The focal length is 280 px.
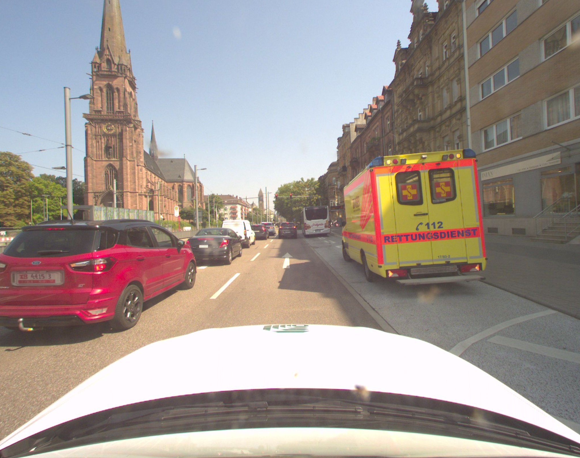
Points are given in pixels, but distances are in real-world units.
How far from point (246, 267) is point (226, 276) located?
1532 millimetres

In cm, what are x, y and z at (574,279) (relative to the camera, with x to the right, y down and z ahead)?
(589, 103, 599)

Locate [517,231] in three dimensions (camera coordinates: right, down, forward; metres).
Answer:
(13.08, 0.09, 16.45)

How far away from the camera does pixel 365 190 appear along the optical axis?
5.85m

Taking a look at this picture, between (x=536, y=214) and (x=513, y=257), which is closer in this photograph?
(x=513, y=257)

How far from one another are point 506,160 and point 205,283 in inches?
736

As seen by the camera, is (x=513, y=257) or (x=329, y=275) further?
(x=513, y=257)

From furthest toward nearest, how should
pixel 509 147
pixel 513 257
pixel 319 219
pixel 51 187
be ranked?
pixel 51 187, pixel 319 219, pixel 509 147, pixel 513 257

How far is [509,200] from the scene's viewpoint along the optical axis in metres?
19.9

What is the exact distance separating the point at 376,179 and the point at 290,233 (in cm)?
2130

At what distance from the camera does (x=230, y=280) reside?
7.47 metres

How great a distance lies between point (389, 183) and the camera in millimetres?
9167

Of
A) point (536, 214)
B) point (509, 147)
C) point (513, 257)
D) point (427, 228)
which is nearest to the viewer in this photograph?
point (427, 228)

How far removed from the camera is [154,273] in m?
4.81

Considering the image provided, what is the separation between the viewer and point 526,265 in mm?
7715

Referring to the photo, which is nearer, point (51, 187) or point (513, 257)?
point (513, 257)

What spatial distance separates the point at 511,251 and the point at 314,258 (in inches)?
289

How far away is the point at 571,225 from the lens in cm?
1250

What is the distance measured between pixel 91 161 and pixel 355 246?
89.3 meters

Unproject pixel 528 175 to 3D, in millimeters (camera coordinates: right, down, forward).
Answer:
(12986, -2897, 15472)

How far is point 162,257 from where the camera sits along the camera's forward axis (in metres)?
5.11

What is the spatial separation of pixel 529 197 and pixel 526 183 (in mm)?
787

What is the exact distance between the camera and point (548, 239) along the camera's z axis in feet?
41.1
